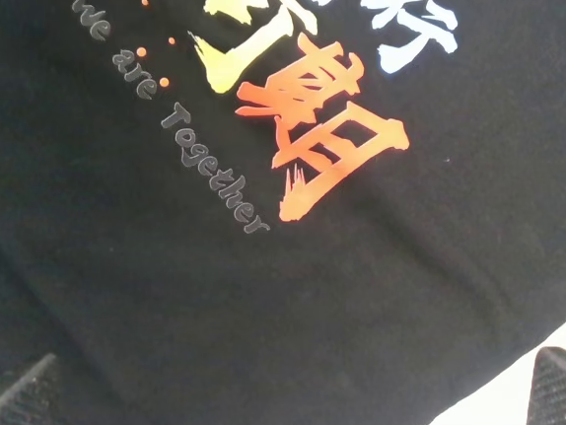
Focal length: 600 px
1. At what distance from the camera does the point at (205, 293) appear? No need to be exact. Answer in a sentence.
It's about 27cm away.
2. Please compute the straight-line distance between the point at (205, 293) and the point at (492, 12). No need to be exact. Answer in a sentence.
I get 18cm.
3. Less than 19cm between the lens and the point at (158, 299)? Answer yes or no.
no
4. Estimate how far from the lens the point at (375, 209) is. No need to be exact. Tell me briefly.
27cm from the camera.
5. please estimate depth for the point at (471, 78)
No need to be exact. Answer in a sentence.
I'd say 27cm.
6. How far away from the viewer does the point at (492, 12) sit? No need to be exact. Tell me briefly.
Close to 27cm.
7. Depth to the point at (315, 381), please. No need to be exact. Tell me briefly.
Estimated at 27cm.
